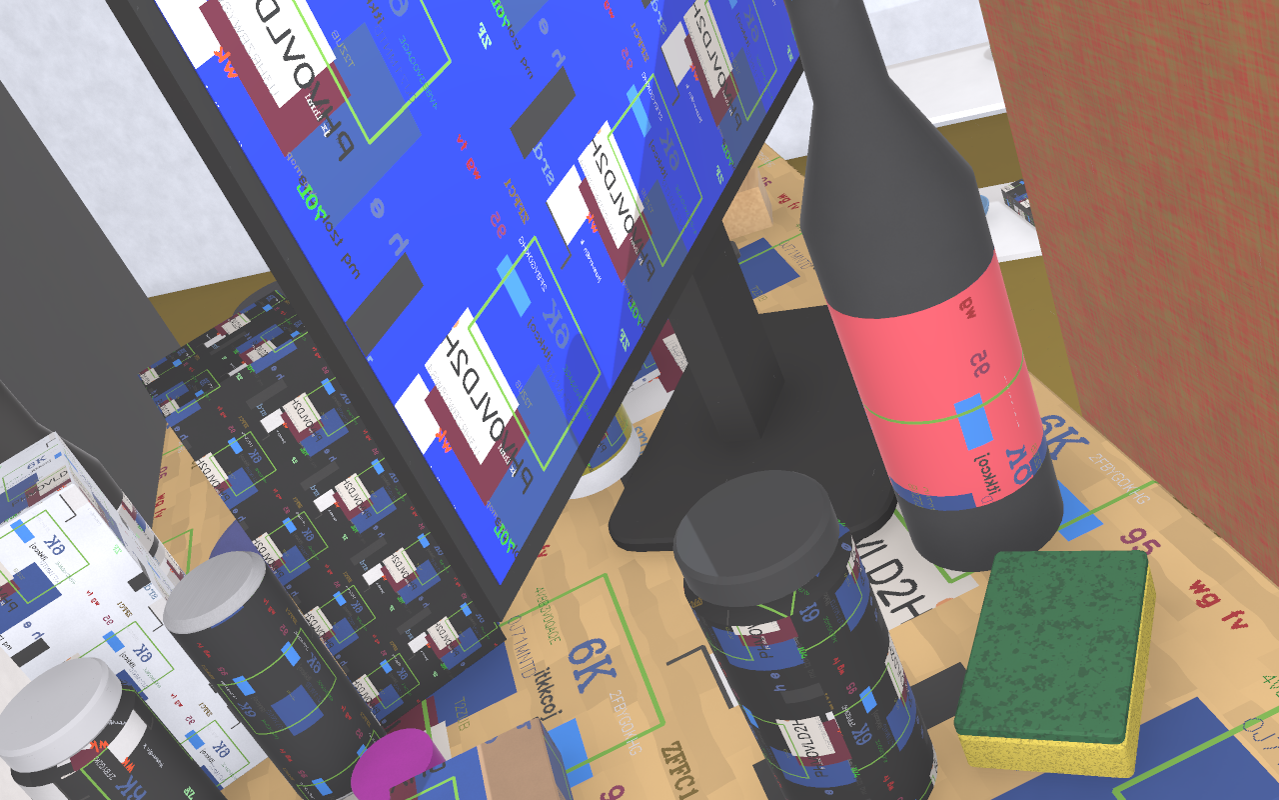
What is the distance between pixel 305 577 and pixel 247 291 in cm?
351.0

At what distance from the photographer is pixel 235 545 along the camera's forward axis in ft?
2.881

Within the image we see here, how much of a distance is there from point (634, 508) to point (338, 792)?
0.222 meters

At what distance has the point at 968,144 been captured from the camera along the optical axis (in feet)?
9.798

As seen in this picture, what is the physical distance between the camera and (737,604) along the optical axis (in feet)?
1.522

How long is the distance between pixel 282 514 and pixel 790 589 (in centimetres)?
28.4

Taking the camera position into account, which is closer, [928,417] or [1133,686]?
[1133,686]

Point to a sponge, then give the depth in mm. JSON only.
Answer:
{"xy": [1059, 663], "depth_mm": 534}

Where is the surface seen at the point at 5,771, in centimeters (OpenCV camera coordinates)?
(-49.1, 28.7, 102.1)

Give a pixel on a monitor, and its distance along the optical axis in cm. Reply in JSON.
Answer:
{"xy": [522, 245], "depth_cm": 54.8}

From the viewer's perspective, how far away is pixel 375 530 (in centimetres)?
66.1

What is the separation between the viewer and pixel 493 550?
0.511m

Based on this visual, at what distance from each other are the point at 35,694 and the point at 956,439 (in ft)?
1.449

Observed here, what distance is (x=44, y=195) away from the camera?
2.391m

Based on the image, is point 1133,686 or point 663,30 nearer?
point 1133,686

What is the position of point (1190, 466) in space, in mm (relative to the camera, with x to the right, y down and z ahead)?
(528, 64, 1264)

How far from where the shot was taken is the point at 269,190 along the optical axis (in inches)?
16.64

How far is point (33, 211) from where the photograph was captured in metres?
2.297

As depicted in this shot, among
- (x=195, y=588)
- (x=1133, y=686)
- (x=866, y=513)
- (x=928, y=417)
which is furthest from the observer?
(x=866, y=513)
